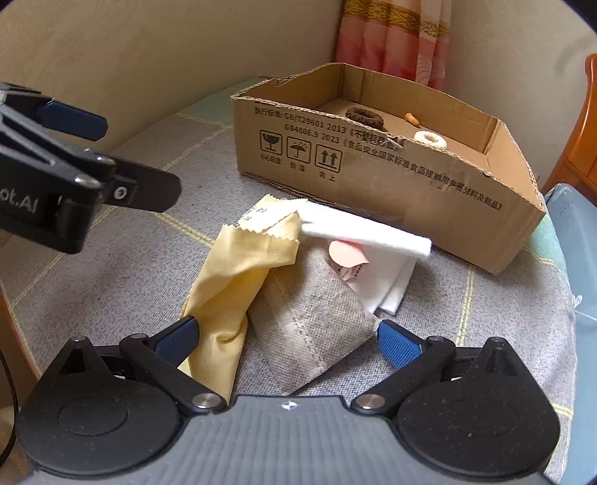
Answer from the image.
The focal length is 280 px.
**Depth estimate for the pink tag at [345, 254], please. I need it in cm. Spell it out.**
Fifteen centimetres.

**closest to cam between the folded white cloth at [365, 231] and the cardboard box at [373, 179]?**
The folded white cloth.

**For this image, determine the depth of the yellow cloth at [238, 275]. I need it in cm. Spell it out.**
Thirteen centimetres.

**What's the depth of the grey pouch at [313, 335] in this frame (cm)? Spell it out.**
Fourteen centimetres.

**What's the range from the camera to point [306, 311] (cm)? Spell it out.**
Fifteen centimetres.

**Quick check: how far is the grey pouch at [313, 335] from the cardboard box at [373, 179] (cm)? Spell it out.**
Twelve centimetres.

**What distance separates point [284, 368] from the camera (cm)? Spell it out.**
Fourteen centimetres.

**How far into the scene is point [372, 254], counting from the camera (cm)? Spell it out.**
Sixteen centimetres.

